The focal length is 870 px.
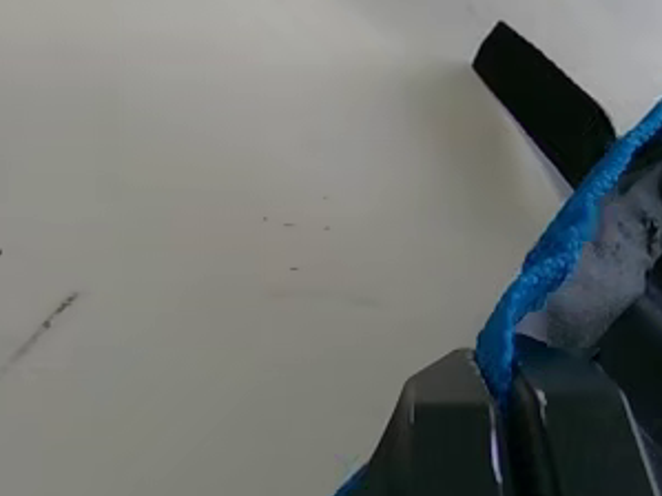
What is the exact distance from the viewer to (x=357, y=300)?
0.156 metres

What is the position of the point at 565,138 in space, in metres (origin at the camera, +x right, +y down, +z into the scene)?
(0.052, -0.024, 0.191)

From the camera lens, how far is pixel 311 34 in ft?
0.660

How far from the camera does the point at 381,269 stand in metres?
0.162

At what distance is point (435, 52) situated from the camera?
0.210m

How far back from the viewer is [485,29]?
8.71 inches

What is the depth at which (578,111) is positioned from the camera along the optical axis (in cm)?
19.0

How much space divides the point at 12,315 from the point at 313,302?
48 millimetres

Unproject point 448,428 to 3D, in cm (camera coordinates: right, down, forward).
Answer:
(0.9, 1.4, 6.9)

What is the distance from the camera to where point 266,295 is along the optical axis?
0.152 m

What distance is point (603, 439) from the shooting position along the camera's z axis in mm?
67

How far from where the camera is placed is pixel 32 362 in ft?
0.436

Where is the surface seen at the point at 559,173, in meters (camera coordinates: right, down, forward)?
(0.050, -0.016, 0.189)
